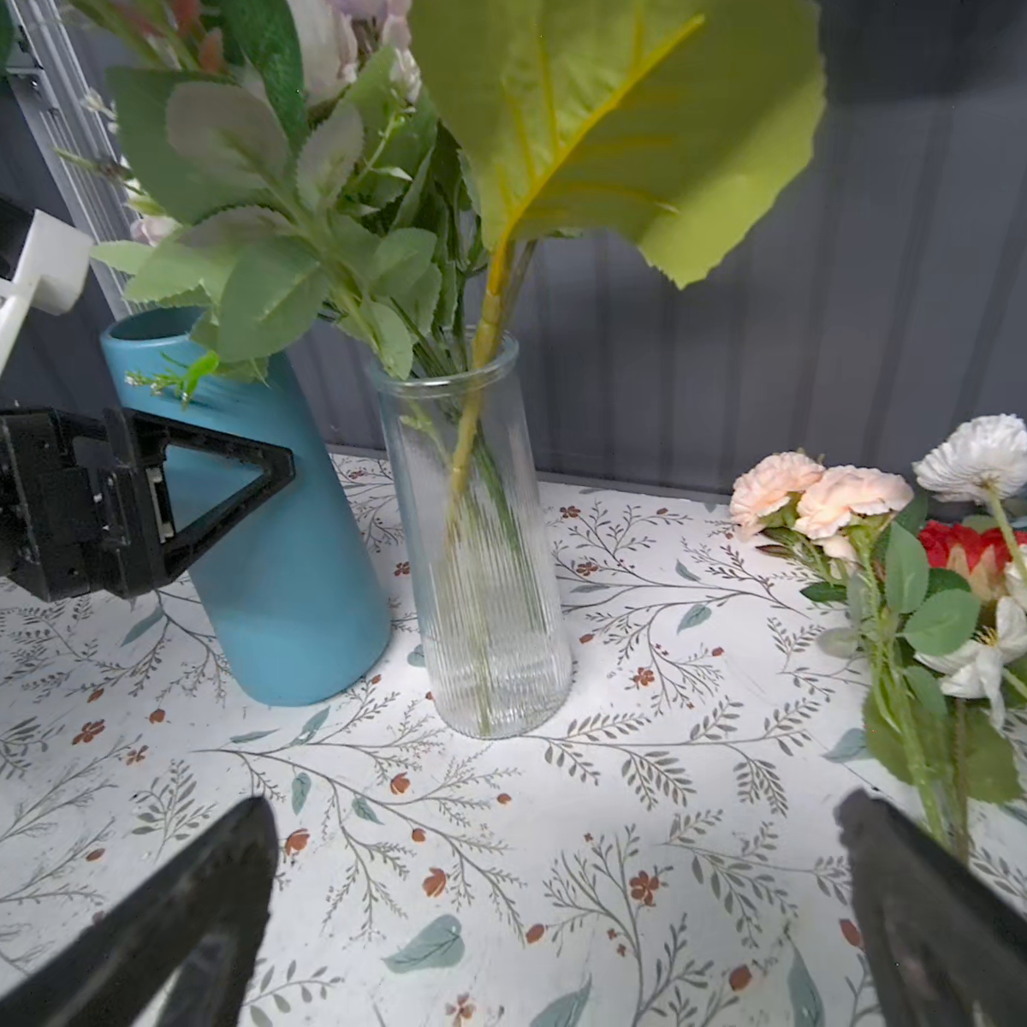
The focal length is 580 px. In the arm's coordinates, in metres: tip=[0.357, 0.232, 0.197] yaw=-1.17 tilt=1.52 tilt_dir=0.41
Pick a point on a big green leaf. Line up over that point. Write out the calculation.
Big green leaf: pixel (632, 119)
Where the gripper would land: below the image
Error right in the image ≈ 0.025 m
Error up in the image ≈ 0.102 m
Image right, in the arm's axes = (cos(yaw), sin(yaw)) = (cos(-1.17), sin(-1.17)) = (0.390, -0.921)
Image up, in the arm's axes = (-sin(yaw), cos(yaw)) = (0.921, 0.390)
Move = error right × image right + error up × image up = 0.025 × (0.390, -0.921) + 0.102 × (0.921, 0.390) = (0.104, 0.017) m
Target = tip + move = (0.357, 0.232) + (0.104, 0.017) = (0.461, 0.249) m
Distance to move = √(0.104² + 0.017²) = 0.105 m
Already lined up (within 0.02 m)? 0.105 ≥ 0.02, so no
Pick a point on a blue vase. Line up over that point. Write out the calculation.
Blue vase: pixel (290, 590)
Where the gripper would land: below the image
Error right in the image ≈ -0.155 m
Error up in the image ≈ 0.196 m
Image right, in the arm's axes = (cos(yaw), sin(yaw)) = (cos(-1.17), sin(-1.17)) = (0.390, -0.921)
Image up, in the arm's axes = (-sin(yaw), cos(yaw)) = (0.921, 0.390)
Move = error right × image right + error up × image up = -0.155 × (0.390, -0.921) + 0.196 × (0.921, 0.390) = (0.120, 0.219) m
Target = tip + move = (0.357, 0.232) + (0.120, 0.219) = (0.477, 0.451) m
Distance to move = √(0.120² + 0.219²) = 0.250 m
Already lined up (within 0.02 m)? 0.250 ≥ 0.02, so no
